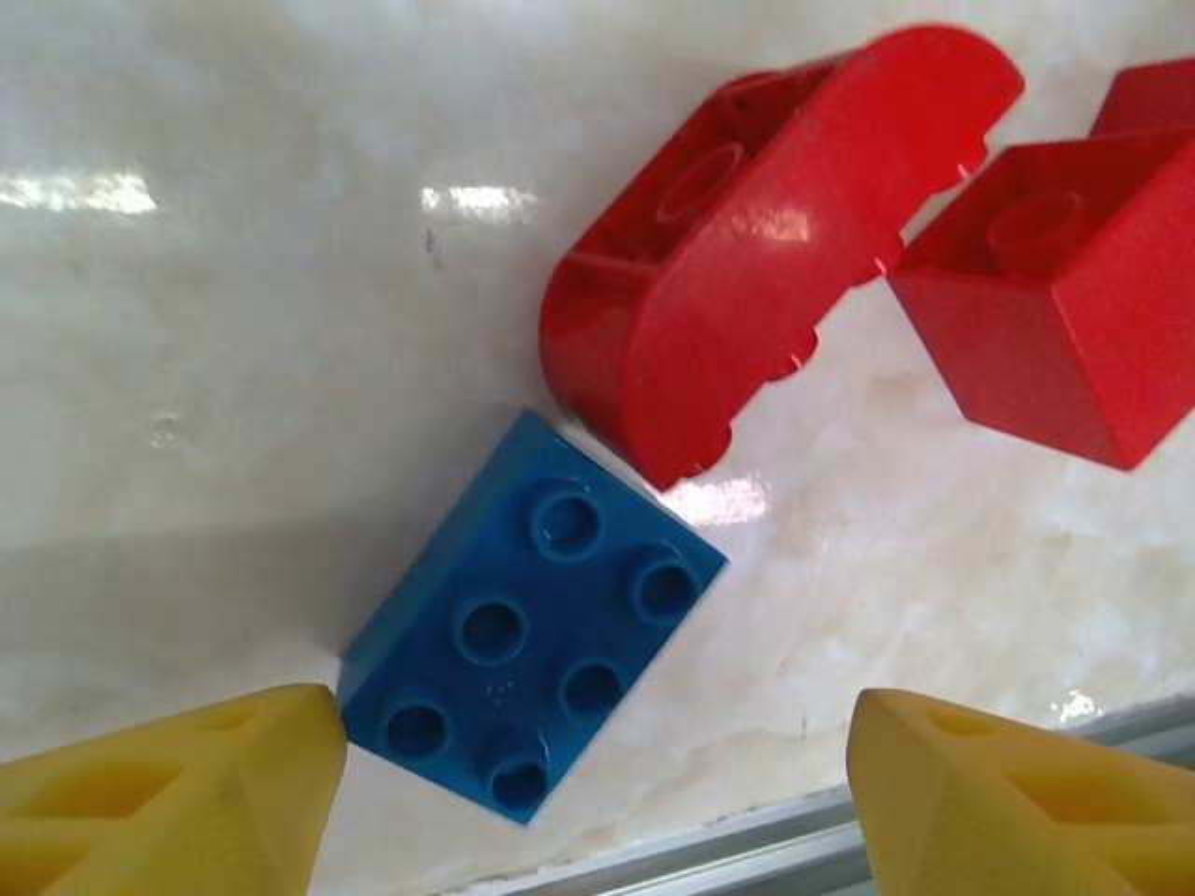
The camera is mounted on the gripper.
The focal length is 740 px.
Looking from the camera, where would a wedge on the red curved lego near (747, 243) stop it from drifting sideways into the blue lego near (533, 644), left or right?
left
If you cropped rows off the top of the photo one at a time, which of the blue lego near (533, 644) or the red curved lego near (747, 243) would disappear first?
the red curved lego
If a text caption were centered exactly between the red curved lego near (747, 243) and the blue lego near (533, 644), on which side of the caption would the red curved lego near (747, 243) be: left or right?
right
